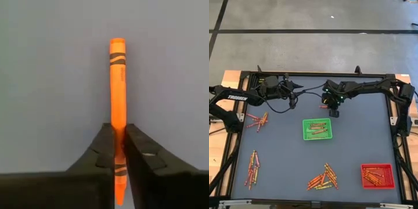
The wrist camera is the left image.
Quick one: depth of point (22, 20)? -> ~3.8 inches.
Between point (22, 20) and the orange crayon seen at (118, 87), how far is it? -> ~2.4 inches.
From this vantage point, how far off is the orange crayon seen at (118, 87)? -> ~3.7 inches.
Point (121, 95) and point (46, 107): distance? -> ~1.6 inches.
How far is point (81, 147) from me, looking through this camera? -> ~4.0 inches.
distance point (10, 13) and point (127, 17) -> ~2.4 inches.
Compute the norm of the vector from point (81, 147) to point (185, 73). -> ~2.7 inches.
